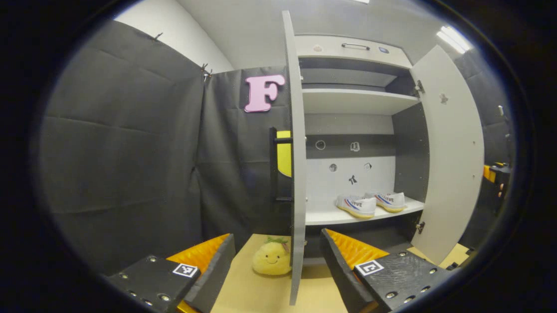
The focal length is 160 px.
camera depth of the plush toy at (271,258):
572 mm
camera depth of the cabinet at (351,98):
531 mm
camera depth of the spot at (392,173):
724 mm
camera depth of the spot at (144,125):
607 mm
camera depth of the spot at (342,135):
761 mm
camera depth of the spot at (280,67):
1165 mm
